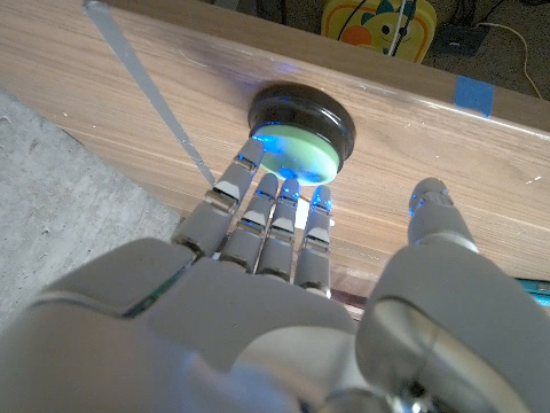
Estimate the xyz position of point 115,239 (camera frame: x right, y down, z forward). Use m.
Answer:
(-0.353, 0.069, 0.604)

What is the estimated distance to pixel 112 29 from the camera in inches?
7.17

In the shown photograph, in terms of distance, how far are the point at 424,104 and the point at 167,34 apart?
16.4cm

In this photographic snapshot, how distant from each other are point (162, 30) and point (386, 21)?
96.6 centimetres

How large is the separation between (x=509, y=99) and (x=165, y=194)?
0.611m

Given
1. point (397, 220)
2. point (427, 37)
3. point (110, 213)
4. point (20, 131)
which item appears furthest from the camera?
point (427, 37)

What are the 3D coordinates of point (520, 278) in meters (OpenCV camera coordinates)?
(0.426, 0.115, 0.404)

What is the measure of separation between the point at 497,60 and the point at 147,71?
4.339ft

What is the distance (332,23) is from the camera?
92.8cm

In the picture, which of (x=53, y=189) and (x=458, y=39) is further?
(x=458, y=39)

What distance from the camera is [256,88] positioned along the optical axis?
187 mm

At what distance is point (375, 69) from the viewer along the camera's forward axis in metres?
0.151

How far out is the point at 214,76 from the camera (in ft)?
0.625

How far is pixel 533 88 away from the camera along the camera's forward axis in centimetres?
99.6

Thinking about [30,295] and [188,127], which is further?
[30,295]

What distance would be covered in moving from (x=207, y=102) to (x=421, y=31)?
3.247 feet

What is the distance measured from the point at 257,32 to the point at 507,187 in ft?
0.720

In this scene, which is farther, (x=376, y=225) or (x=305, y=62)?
(x=376, y=225)

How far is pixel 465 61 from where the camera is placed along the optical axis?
3.321 feet

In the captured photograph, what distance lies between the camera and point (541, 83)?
0.980 m

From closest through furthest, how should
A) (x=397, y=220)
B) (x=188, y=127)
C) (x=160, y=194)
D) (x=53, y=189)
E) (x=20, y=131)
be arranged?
(x=188, y=127), (x=397, y=220), (x=20, y=131), (x=53, y=189), (x=160, y=194)

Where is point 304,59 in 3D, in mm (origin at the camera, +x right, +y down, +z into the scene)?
(18, -81, 155)

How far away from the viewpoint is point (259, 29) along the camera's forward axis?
159 mm
